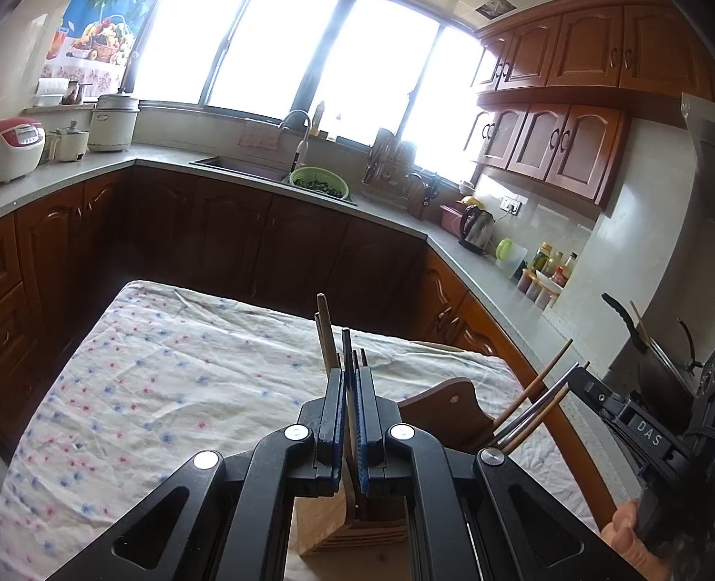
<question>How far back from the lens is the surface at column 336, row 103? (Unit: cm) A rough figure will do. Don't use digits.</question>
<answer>one hundred sixty-one centimetres</answer>
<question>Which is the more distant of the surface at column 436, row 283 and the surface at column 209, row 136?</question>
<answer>the surface at column 209, row 136</answer>
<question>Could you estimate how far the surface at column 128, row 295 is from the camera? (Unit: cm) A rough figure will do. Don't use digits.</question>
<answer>thirty-six centimetres</answer>
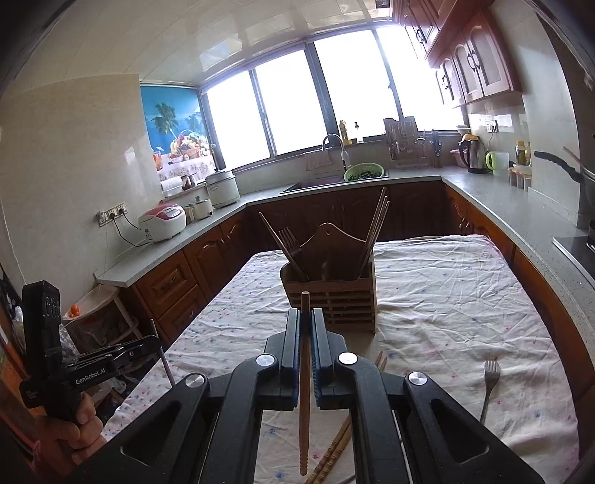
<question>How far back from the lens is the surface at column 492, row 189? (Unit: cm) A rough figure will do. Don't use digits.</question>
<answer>seventy-five centimetres</answer>
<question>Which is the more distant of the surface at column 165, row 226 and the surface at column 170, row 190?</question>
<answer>the surface at column 170, row 190</answer>
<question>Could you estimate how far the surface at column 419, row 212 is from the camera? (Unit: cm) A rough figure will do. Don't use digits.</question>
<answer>one hundred thirty-two centimetres</answer>
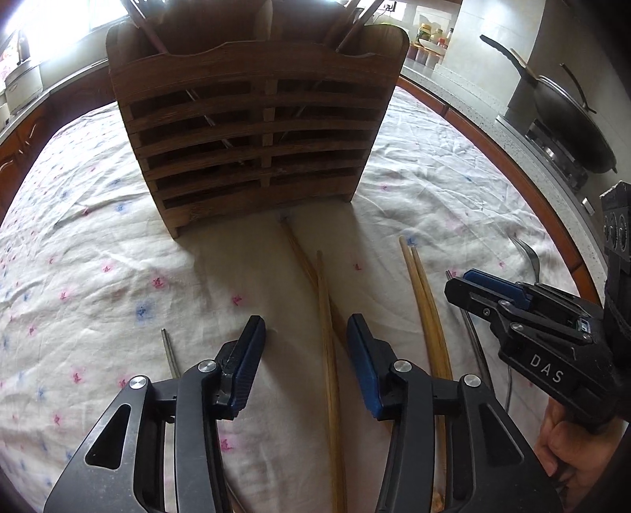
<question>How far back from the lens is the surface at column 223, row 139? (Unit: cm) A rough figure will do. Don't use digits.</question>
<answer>eleven centimetres</answer>
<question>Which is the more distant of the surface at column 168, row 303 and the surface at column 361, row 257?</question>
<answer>the surface at column 361, row 257</answer>
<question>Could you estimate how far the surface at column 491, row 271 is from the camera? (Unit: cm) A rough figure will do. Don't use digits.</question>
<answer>seventeen centimetres</answer>
